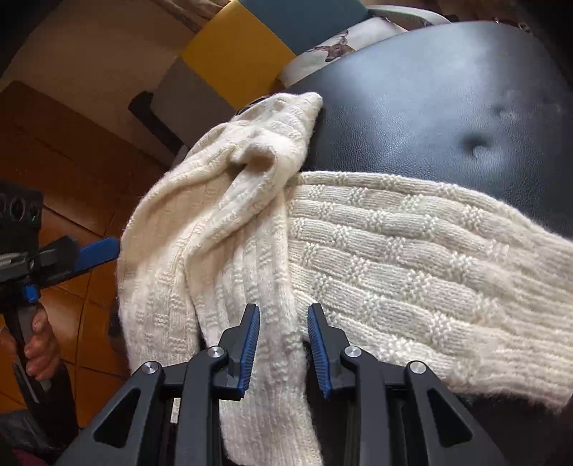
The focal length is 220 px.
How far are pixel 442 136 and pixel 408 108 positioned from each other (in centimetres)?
5.0

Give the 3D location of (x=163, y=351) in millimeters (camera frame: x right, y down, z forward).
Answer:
(-100, 87, 155)

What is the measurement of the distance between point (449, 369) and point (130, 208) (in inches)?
64.36

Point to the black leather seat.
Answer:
[448, 89]

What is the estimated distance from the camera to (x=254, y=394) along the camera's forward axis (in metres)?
0.119

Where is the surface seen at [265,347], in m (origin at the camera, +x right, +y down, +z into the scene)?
(-0.010, 0.059, 0.126)

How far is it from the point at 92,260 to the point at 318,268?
170 mm

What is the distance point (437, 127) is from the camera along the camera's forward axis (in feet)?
0.374

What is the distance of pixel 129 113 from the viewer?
3.247 ft

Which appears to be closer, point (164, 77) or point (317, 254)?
point (317, 254)

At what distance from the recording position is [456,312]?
7.8cm

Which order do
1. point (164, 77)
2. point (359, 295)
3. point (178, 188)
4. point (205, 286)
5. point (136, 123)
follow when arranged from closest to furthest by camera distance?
point (359, 295) < point (205, 286) < point (178, 188) < point (164, 77) < point (136, 123)

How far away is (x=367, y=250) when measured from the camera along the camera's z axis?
12.3 cm

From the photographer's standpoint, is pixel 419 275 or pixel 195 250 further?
pixel 195 250

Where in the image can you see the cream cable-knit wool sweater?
[357, 251]

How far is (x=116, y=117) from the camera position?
3.226 feet

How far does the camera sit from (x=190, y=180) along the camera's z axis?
8.14 inches

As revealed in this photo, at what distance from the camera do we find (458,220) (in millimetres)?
90

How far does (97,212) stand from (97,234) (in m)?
0.153
